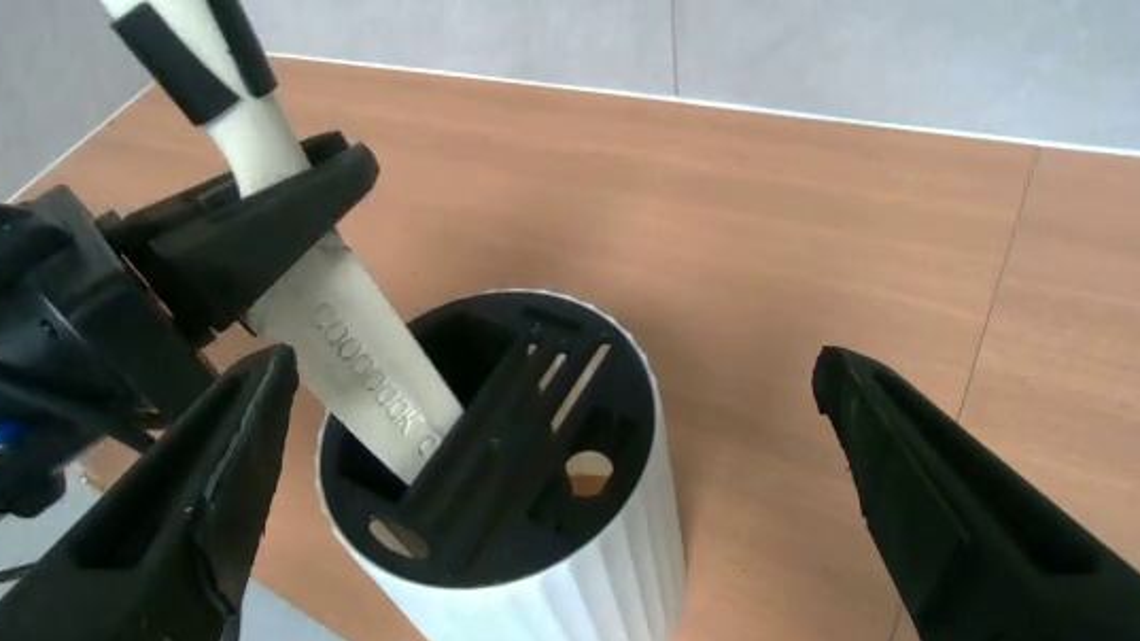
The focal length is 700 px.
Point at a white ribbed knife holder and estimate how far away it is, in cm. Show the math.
Position in the image: (542, 601)
Opposite edges: (403, 610), (656, 384)
Size in pixels = sqrt((656 - 403)**2 + (610 - 384)**2) = 339 px
Physical size ~ 14.2 cm
Depth = focal length * physical size / size in pixels = 700 * 14.2 / 339 = 29.3 cm
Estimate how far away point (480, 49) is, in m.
0.778
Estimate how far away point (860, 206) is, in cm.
59.2
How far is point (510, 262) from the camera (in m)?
0.662
